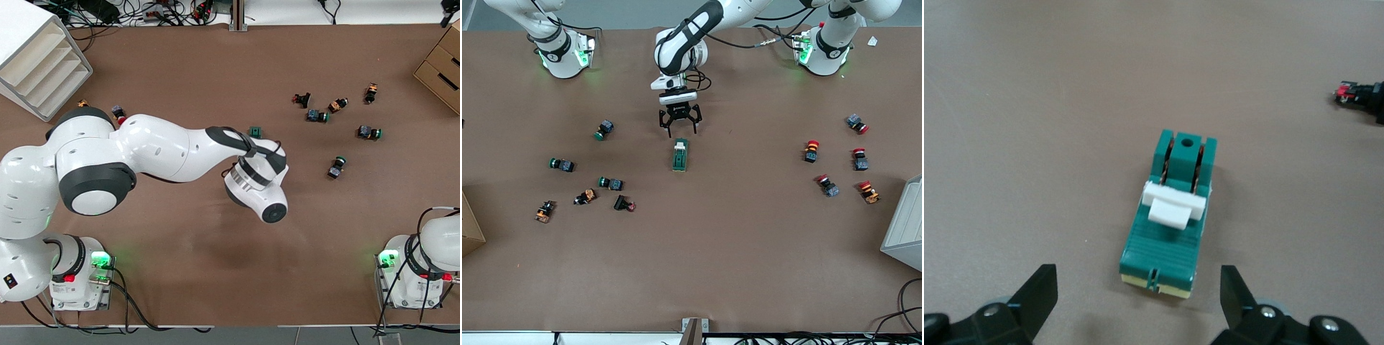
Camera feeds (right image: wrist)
[request] Sideways and up-down adjustment to point the claw at the white lever at (1172, 204)?
[reply] Approximately 20mm to the right and 45mm up.
[request] How far must you still advance to be level with the white lever at (1172, 204)?
[reply] 5mm more.
